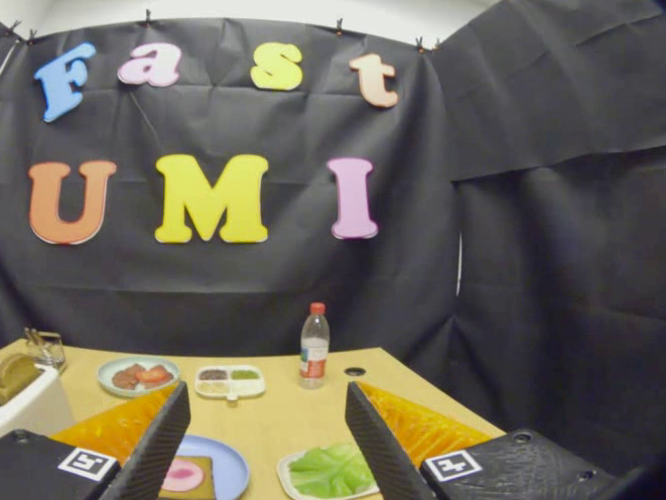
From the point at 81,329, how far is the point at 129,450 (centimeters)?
102.5 centimeters
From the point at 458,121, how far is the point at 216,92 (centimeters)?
89.4 centimeters
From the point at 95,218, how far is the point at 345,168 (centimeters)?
84.8 centimeters
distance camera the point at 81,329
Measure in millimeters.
766 millimeters
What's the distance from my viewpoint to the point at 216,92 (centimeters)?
93.7 centimeters
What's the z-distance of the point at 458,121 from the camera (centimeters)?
108.1 centimeters
